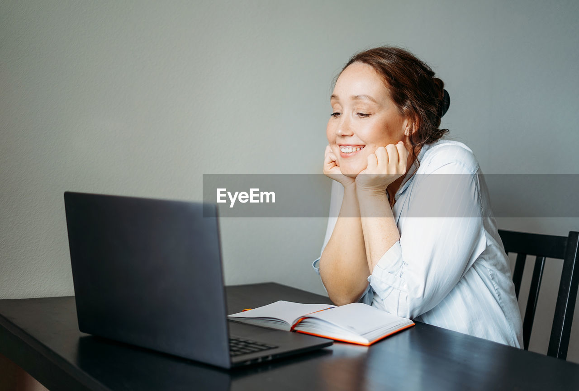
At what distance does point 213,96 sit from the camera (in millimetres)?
1475

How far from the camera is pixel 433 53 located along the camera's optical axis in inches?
76.7

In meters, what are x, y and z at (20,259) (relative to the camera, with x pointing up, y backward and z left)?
(-0.16, -1.19, 0.69)

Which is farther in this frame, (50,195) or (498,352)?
(50,195)

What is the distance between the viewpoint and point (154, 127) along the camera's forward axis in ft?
4.50

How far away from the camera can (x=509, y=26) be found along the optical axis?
205 centimetres

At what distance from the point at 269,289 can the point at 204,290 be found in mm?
818

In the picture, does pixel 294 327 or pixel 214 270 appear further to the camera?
pixel 294 327

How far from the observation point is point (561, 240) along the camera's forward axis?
118cm

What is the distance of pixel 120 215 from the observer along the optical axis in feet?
2.30

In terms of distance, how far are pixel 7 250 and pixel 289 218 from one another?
872 millimetres

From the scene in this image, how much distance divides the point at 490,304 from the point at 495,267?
0.29ft

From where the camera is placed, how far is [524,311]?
207 cm

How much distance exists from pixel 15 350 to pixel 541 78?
219cm

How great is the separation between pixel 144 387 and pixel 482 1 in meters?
2.06

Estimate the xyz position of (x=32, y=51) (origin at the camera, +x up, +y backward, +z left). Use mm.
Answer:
(366, -1182, 652)

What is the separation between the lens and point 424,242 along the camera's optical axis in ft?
3.25

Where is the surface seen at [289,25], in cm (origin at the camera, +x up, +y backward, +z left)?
(59, -161, 0)

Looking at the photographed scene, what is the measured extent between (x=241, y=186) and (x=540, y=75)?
147 centimetres

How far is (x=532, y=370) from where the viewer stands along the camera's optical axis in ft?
2.36

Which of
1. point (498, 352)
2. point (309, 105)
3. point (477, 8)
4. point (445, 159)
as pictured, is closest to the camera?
point (498, 352)

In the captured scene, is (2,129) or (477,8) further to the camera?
(477,8)

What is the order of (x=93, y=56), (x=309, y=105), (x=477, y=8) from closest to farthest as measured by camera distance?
(x=93, y=56)
(x=309, y=105)
(x=477, y=8)
